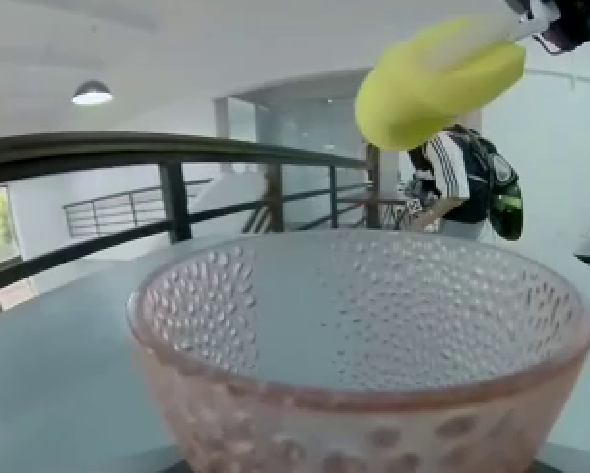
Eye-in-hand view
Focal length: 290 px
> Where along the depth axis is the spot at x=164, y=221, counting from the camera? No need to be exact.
Depth: 0.8 m.
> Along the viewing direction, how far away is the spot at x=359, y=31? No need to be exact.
Depth: 3.1 m.
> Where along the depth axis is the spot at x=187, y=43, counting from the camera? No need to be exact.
Approximately 4.0 m.
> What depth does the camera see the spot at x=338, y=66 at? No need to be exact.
I'd say 3.3 m.
